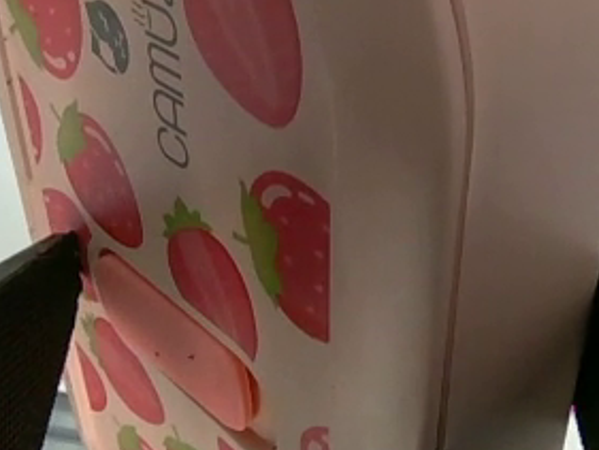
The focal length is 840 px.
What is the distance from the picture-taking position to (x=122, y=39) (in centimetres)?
11.5

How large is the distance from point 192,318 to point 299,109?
51 millimetres

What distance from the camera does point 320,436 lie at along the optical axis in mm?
120

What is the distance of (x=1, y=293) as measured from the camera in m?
0.115

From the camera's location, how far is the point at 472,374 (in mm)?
107

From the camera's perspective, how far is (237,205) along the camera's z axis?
111mm

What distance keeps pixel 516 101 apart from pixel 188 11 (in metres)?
0.041

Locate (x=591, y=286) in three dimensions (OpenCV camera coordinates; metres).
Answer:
(0.043, 0.009, 0.122)

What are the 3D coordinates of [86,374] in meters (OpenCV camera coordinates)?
(-0.044, 0.030, 0.178)

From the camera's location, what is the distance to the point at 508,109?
0.288ft

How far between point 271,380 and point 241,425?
1.7 cm

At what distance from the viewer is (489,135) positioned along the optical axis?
8.8cm

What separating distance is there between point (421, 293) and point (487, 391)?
2.3 cm

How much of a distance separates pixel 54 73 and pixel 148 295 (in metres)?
0.039

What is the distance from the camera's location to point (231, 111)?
10.3cm

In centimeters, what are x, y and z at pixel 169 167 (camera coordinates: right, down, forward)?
(-1.8, -0.8, 11.9)

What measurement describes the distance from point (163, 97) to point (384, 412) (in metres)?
0.051

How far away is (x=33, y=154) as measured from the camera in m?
0.152
